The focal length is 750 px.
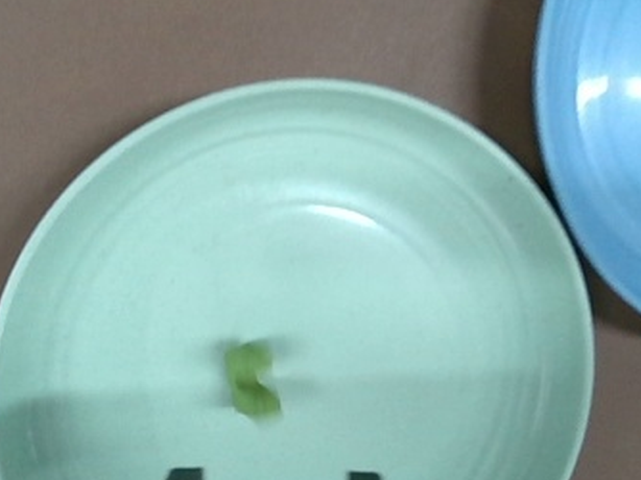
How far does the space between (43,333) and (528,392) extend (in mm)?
161

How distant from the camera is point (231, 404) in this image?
0.247 metres

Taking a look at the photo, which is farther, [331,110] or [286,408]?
[286,408]

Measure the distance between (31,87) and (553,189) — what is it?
16.8 centimetres

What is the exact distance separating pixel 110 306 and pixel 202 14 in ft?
0.317

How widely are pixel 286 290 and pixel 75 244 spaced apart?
6.9 centimetres

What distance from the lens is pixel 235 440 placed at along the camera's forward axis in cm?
24.9

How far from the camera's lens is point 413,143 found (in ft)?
0.772

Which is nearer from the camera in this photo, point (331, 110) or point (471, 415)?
point (331, 110)

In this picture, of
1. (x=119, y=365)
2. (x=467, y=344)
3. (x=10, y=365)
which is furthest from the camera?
(x=467, y=344)

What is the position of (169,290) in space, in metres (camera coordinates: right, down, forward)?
(-0.048, 0.016, 0.238)

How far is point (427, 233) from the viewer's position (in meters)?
0.251

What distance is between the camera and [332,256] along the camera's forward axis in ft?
0.814

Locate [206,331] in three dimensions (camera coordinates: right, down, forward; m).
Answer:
(-0.037, 0.030, 0.242)

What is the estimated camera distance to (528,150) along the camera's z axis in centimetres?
26.5

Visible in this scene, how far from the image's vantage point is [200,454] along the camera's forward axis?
24.7 centimetres

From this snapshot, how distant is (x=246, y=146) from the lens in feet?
0.758
